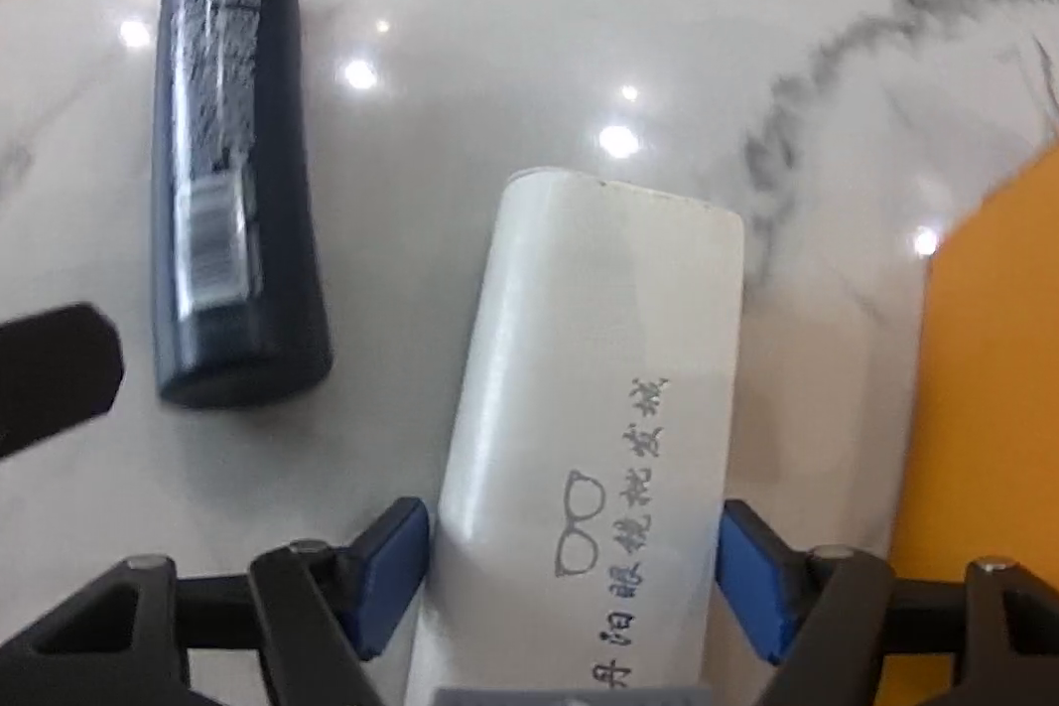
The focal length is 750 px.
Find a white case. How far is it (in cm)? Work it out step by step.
Location: (613, 292)
Opposite edges: (452, 441), (723, 488)
Apparent size = sqrt((723 - 452)**2 + (488 - 441)**2) = 275 px
Actual size ~ 5.3 cm
Distance = focal length * actual size / apparent size = 750 * 5.3 / 275 = 14.5 cm
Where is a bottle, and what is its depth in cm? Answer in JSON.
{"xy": [238, 305], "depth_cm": 13.9}
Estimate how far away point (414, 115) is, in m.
0.197
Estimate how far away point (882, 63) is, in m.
0.243
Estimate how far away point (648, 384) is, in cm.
14.4
